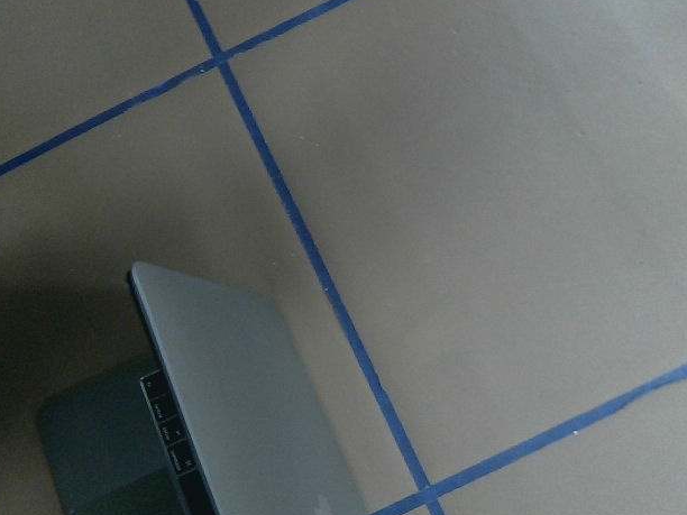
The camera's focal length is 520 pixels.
So which is further, the spot at pixel x=594, y=452 or the spot at pixel x=94, y=123? Format: JSON
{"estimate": "spot at pixel x=94, y=123"}
Estimate the distance from the camera to the spot at pixel x=277, y=6. Measure in mm. Format: JSON
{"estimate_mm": 471}
Depth reading at the spot at pixel x=476, y=191, in mm? Format: JSON
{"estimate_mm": 423}
Are the camera and the spot at pixel x=225, y=79 separated by more than 900 millimeters? Format: JSON
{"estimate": false}
